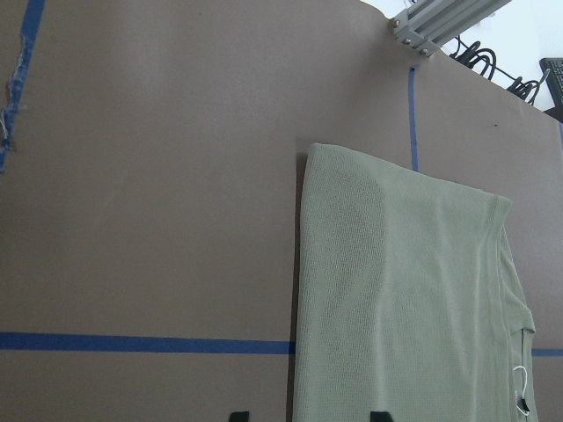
Give me the depth of the surface at [301, 30]. ~17.1 inches.
Relative to the camera, is the surface at [17, 282] nearer than the surface at [517, 144]? Yes.
What's the depth to the surface at [282, 220]? ~14.4 inches.
Less than 30 inches between the lens and the surface at [144, 230]? Yes.
